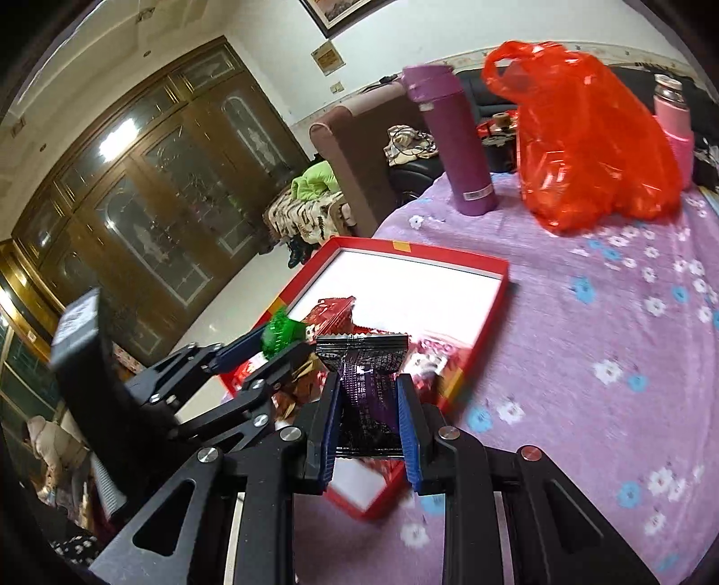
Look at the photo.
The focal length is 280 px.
Question: Point to the dark purple snack packet. If something is missing from the image, reply n/a.
Answer: (366, 382)

Question: If I drew a straight line from pixel (238, 286) to the green packet at (283, 335), how long would it be, in centimetres? If something is missing from the image, reply n/a.
Answer: 264.6

Question: Which one is less deep in the scene, pixel (233, 168) or pixel (193, 155)?
Answer: pixel (193, 155)

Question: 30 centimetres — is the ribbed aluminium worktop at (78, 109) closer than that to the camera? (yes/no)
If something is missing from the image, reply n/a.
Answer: n/a

